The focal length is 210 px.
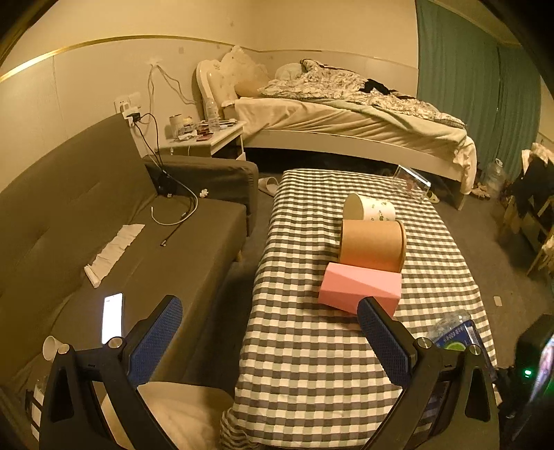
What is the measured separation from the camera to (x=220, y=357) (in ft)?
2.14

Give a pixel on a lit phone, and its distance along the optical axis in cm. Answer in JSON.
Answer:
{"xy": [113, 317], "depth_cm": 43.9}

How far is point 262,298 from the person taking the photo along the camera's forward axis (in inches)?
10.93

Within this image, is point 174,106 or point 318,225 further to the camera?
point 174,106

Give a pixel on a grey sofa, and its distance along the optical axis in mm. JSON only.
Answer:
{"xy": [104, 221], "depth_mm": 650}

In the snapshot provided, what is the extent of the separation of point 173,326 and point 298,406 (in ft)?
0.57

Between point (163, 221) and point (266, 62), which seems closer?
point (163, 221)

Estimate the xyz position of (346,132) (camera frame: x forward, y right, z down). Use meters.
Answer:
(1.220, 0.514, -0.689)

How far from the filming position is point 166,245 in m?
0.66

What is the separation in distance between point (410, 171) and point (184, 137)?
41.62 inches

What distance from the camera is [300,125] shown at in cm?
127.9

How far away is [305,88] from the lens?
1.25m

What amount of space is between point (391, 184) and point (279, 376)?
0.52 meters

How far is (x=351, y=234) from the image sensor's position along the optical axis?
0.862 feet

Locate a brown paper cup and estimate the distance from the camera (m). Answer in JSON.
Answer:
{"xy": [372, 245], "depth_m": 0.250}

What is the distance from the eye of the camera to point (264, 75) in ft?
6.55

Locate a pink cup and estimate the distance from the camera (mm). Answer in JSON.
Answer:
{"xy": [360, 289], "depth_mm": 220}

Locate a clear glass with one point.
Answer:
[410, 181]

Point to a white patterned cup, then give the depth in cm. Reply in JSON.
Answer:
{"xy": [369, 209], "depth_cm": 31.8}

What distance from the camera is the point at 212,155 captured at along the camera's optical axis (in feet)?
3.31

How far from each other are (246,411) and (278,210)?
1.137ft

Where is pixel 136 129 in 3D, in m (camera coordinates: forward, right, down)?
(0.809, -0.656, -0.532)

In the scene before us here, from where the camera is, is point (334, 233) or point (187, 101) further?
point (187, 101)
